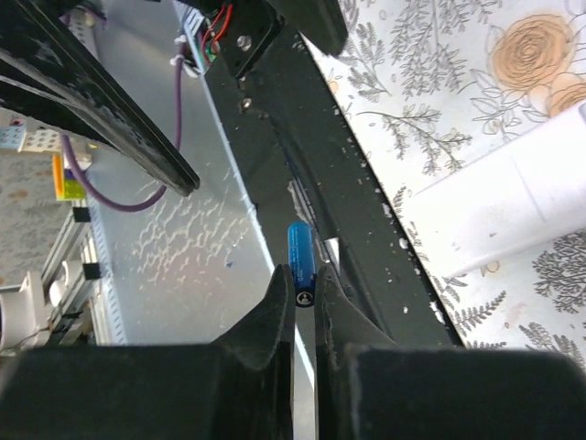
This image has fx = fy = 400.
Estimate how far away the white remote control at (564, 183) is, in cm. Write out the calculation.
True size: about 5.1 cm
Opposite edges: (539, 127), (584, 226)
Size in the image = sqrt((584 - 539)^2 + (226 - 127)^2) = 109 px
Depth = focal length * true size / size in the image = 400 * 5.1 / 109 = 18.7 cm
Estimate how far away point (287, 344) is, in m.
0.079
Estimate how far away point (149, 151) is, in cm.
11.5
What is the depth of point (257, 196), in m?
0.360
